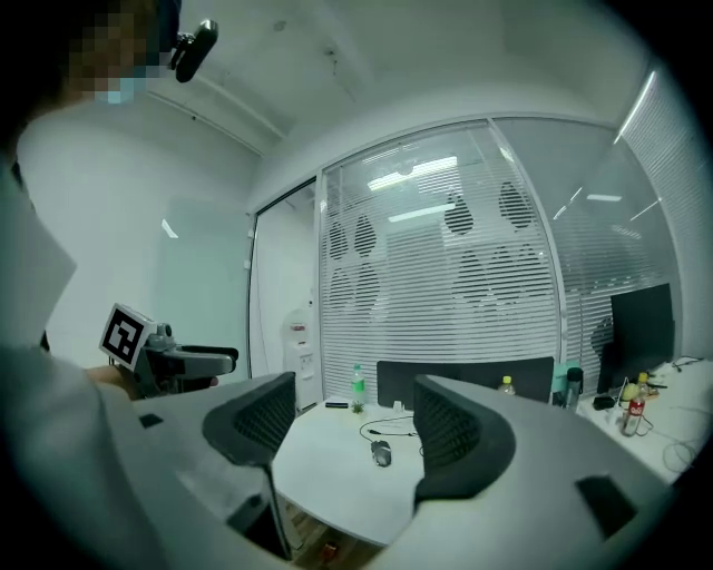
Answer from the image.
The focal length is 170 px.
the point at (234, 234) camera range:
136 cm
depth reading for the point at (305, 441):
49 cm
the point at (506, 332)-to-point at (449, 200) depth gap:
18 cm
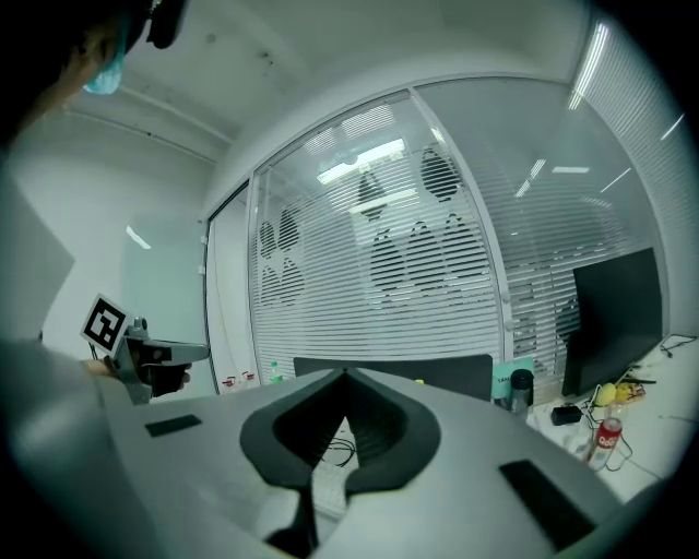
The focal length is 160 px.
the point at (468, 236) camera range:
51 cm
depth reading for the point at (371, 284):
67 cm
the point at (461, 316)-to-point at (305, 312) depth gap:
29 cm
